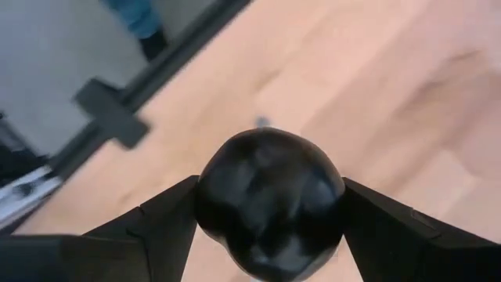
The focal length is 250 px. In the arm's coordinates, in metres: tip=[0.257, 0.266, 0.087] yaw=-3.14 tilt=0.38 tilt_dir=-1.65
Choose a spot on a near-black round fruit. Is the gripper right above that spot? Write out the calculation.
Near-black round fruit: pixel (269, 201)
Going straight down, the gripper lands at: (272, 185)
Error right in the image ≈ -0.005 m
Error up in the image ≈ 0.000 m
Image right, in the arm's axes = (cos(yaw), sin(yaw)) = (cos(-3.14), sin(-3.14)) = (-1.000, -0.002)
Image up, in the arm's axes = (-sin(yaw), cos(yaw)) = (0.002, -1.000)
Move = error right * image right + error up * image up = -0.005 * (-1.000, -0.002) + 0.000 * (0.002, -1.000) = (0.005, 0.000) m
Target = tip + move = (0.257, 0.266) + (0.005, 0.000) = (0.262, 0.266) m
Length of the move = sqrt(0.005^2 + 0.000^2) = 0.005 m
Lined up (within 0.02 m)? 0.005 < 0.02, so yes
